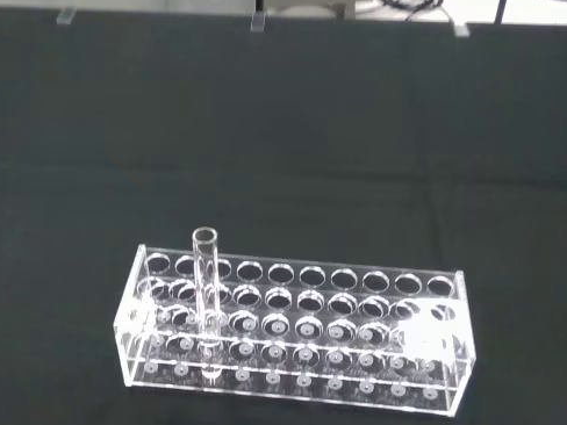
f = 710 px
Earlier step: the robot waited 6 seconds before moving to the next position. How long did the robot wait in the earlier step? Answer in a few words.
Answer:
6 seconds
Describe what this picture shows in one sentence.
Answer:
A clear plastic rack with rows of holes stands on a dark cloth, with a single clear test tube in it toward the left.
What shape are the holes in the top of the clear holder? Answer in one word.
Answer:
Round
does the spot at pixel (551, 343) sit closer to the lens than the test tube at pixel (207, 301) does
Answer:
No
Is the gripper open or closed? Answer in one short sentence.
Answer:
The gripper can't be seen in this picture, so I can't tell.
